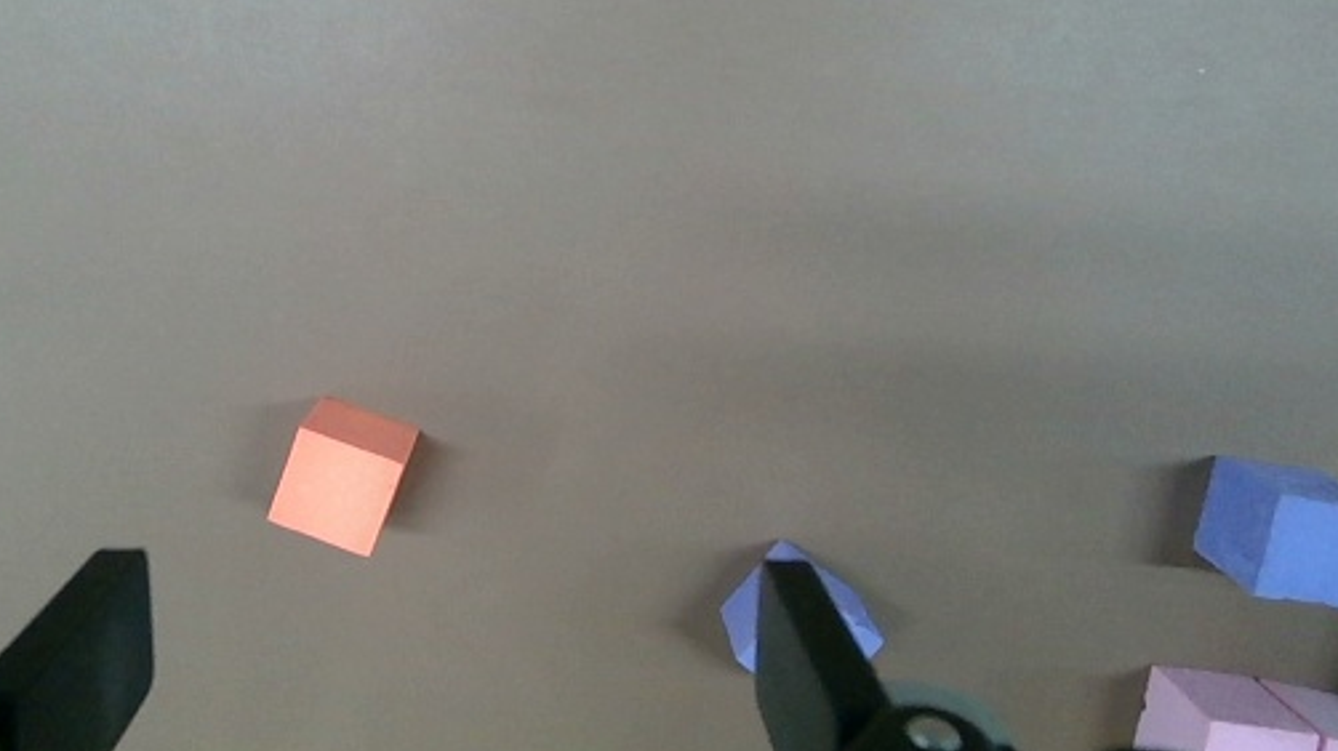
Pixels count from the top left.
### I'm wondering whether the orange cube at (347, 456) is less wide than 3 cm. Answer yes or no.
no

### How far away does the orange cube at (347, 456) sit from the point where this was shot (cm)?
57.5 cm from the camera.

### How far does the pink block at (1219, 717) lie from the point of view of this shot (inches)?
22.9 in, roughly.

